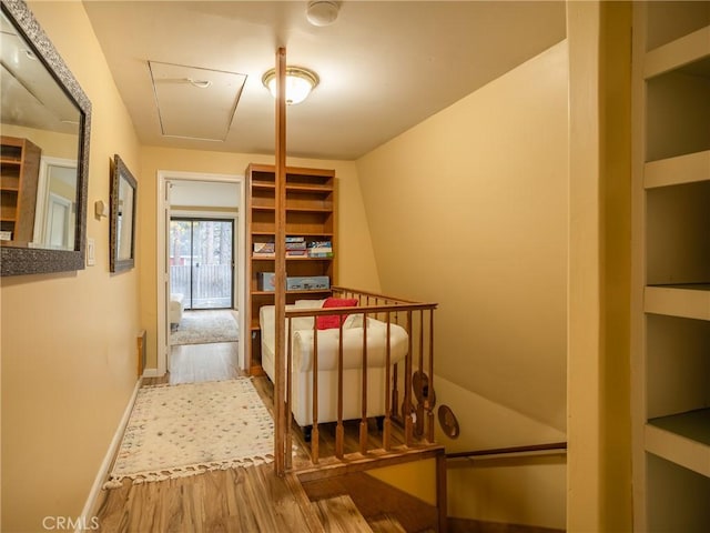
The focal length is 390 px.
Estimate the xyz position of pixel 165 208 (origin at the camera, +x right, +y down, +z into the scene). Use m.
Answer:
(-2.03, -0.63, 4.21)

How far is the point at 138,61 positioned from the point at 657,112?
8.38ft

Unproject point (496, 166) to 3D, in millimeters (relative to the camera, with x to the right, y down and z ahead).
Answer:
(914, -649, 2535)

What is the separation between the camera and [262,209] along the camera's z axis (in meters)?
4.34

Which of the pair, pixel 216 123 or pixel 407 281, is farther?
pixel 407 281

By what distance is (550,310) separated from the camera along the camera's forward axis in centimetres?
253

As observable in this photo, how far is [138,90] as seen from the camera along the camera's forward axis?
2.68 m

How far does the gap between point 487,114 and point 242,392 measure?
121 inches

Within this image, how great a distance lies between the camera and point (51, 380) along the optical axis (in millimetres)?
1381

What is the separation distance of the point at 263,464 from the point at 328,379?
65 cm

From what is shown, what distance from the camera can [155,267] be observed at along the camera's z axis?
418cm

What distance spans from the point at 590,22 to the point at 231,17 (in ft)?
5.52

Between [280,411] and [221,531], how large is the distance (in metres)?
0.64

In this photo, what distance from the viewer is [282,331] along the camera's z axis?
232 centimetres

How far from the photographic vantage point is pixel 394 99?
279 centimetres

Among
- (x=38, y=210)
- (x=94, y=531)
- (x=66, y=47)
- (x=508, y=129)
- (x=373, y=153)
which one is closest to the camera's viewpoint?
(x=38, y=210)

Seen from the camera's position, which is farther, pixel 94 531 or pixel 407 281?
pixel 407 281

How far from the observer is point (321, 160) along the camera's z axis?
15.2ft

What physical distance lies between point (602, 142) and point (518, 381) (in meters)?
2.68

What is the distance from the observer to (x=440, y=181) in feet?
10.3

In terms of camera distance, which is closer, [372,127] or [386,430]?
[386,430]

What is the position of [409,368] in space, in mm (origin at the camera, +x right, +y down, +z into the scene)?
(386, 714, 2758)

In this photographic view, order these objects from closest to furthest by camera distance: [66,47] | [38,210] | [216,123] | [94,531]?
[38,210]
[66,47]
[94,531]
[216,123]
